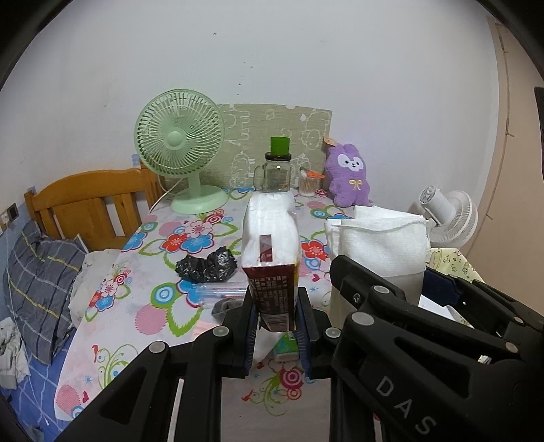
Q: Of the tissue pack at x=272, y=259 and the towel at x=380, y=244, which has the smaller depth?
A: the tissue pack
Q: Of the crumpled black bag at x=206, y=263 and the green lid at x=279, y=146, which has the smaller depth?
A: the crumpled black bag
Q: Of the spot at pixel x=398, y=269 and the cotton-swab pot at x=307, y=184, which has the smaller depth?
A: the spot at pixel x=398, y=269
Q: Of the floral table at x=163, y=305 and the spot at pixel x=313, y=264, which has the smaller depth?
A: the floral table at x=163, y=305
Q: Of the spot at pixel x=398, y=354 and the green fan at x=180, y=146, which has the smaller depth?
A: the spot at pixel x=398, y=354
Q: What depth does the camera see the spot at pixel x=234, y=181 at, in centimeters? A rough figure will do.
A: 68 cm
